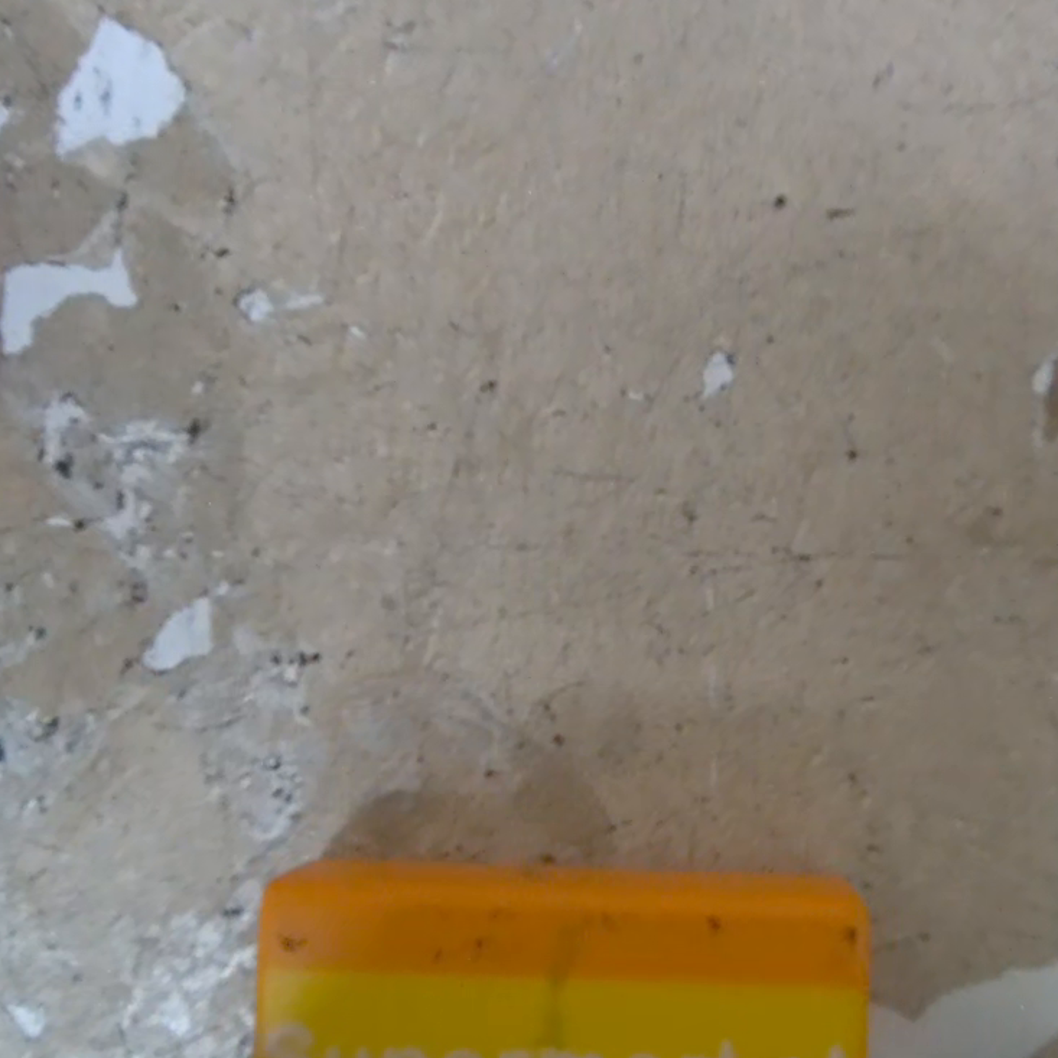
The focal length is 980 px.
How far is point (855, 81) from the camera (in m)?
0.110
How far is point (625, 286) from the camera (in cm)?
10.9
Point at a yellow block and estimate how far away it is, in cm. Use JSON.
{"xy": [533, 1041], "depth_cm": 9.1}
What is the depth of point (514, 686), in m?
0.107
